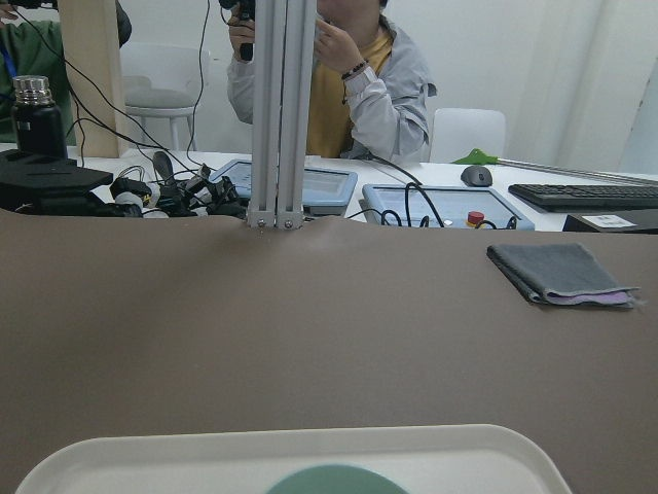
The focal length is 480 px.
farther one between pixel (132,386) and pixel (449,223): pixel (449,223)
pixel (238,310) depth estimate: 0.437 m
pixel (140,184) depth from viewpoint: 0.763 m
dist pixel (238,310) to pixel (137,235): 0.197 m
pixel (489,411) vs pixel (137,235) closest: pixel (489,411)
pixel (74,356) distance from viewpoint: 0.364 m
